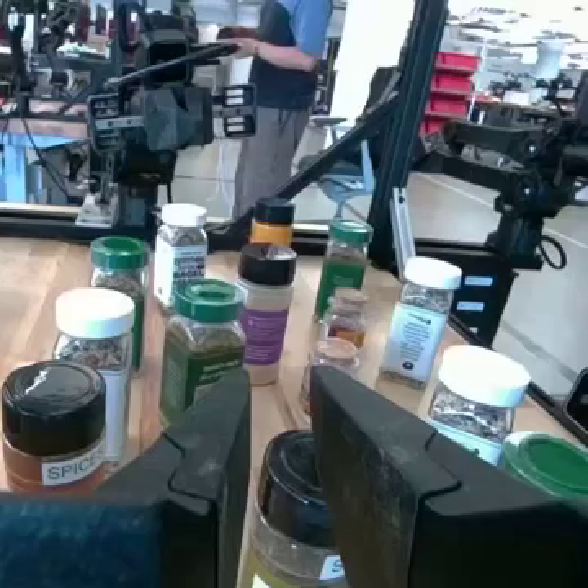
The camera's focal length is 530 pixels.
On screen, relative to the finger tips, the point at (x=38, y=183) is higher.
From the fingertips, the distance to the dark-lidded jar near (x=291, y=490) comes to 94 millimetres.
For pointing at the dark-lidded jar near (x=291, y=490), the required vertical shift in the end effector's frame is down.
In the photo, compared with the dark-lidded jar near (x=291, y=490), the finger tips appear higher.
